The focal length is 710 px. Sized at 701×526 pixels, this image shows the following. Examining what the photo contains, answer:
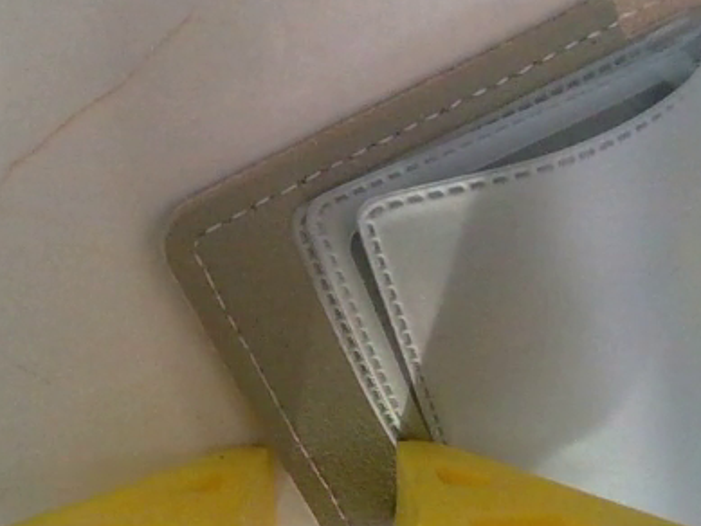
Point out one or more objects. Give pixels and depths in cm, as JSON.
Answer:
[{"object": "card holder", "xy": [264, 321], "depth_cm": 8.1}]

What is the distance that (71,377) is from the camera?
79mm

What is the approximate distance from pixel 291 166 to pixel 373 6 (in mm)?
19

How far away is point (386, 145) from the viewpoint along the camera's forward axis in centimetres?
7.8

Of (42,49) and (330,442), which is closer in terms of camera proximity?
(42,49)

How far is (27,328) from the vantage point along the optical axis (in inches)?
2.98

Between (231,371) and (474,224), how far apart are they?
0.033 metres

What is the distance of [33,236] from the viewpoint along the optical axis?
7.2cm

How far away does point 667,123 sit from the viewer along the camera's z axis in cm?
8.0

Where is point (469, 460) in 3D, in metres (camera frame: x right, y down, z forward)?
(0.014, 0.023, 0.084)

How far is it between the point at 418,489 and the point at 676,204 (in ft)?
0.146

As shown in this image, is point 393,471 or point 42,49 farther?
point 393,471

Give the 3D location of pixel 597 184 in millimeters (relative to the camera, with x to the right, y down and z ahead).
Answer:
(28, -9, 81)

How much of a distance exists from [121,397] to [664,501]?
7.5 centimetres

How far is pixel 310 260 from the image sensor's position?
0.079 meters

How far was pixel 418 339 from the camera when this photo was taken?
85 millimetres

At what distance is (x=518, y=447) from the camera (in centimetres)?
9.3
